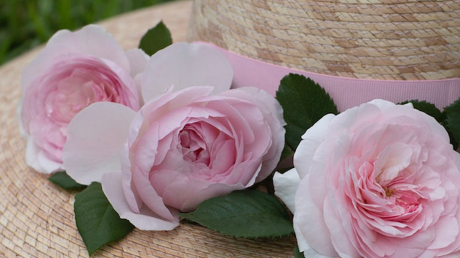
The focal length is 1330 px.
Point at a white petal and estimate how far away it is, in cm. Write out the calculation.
Position in the image: (186, 69)
Endpoints: (142, 75), (230, 63)
Apparent span = sqrt((230 - 142)**2 + (75 - 63)**2) = 89 px
True span ~ 4.3 cm
Distance from the camera = focal length * true span / apparent span = 1330 * 4.3 / 89 = 64.3 cm
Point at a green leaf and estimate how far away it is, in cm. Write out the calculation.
Position in the image: (243, 215)
Endpoints: (183, 212), (290, 218)
Apparent span = sqrt((290 - 183)**2 + (218 - 212)**2) = 107 px
True span ~ 5.1 cm
Distance from the camera = focal length * true span / apparent span = 1330 * 5.1 / 107 = 63.4 cm
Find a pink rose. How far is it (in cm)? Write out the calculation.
Position in the image: (177, 138)
Endpoints: (72, 175), (277, 102)
Apparent span = sqrt((277 - 72)**2 + (175 - 102)**2) = 218 px
True span ~ 10.4 cm
Distance from the camera = focal length * true span / apparent span = 1330 * 10.4 / 218 = 63.4 cm
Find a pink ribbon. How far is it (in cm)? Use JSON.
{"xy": [381, 86], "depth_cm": 65.6}
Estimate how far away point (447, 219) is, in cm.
62.1
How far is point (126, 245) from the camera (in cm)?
64.1
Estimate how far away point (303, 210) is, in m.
0.598
